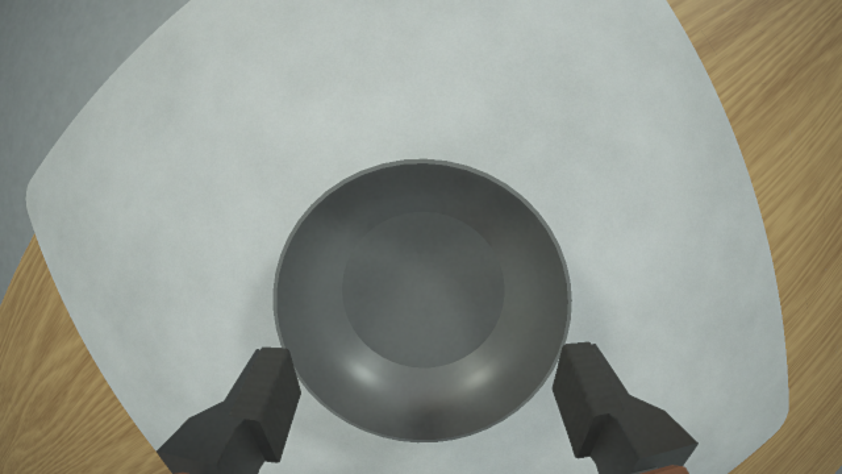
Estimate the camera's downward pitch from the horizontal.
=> 82 deg
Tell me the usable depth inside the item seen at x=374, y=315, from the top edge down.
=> 2.9 cm
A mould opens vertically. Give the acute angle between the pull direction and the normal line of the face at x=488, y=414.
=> 83 deg
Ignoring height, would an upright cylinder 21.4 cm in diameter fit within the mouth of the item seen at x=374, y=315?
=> No
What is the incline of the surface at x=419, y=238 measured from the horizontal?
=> 0 deg
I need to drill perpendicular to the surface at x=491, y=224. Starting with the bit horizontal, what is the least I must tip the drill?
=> 52 deg
